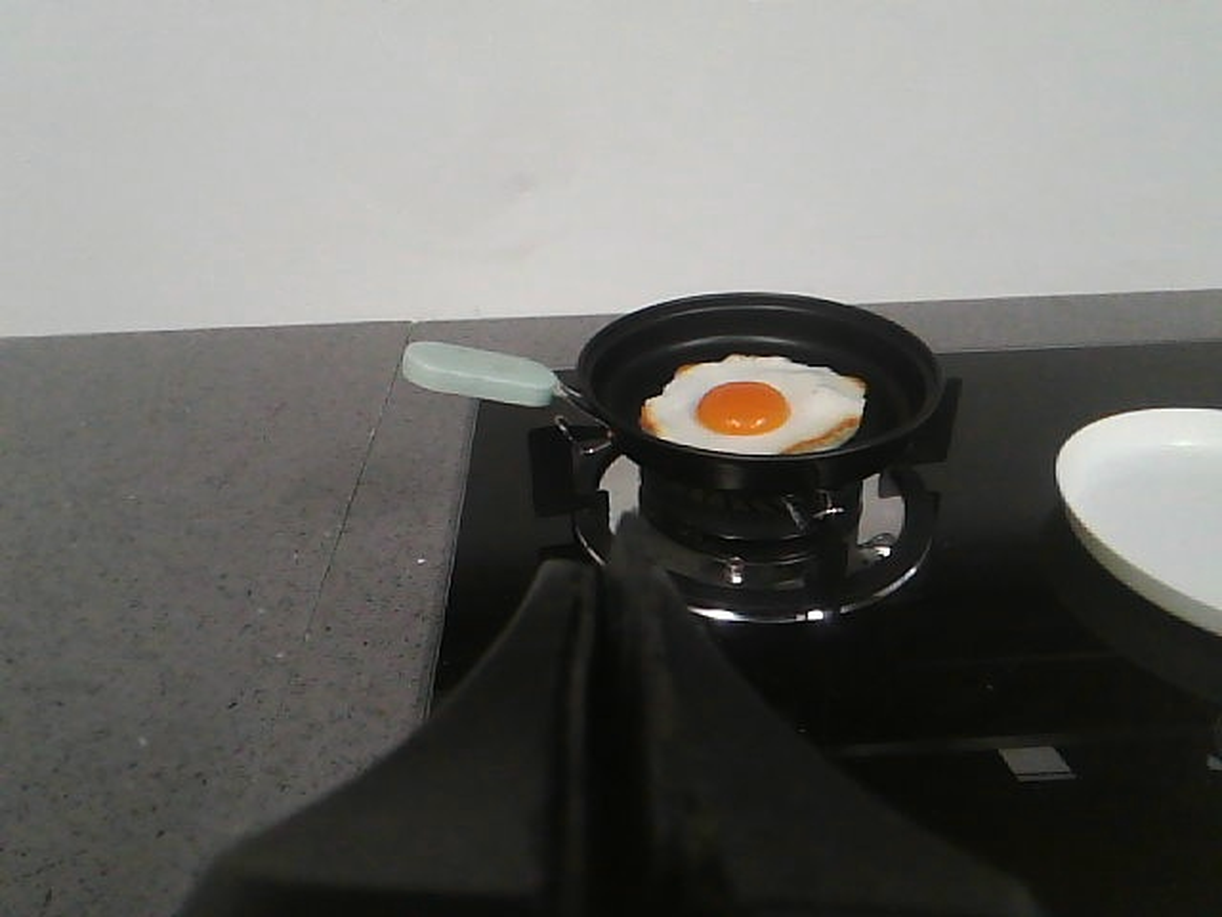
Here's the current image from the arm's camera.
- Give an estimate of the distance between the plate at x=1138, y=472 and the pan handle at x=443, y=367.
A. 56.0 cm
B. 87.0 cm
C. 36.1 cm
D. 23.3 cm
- C
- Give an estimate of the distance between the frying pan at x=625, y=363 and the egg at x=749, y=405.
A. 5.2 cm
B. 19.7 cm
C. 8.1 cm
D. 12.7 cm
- C
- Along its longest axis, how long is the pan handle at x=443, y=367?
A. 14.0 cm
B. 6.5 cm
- B
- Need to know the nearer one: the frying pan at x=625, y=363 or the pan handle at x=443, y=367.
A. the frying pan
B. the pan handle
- B
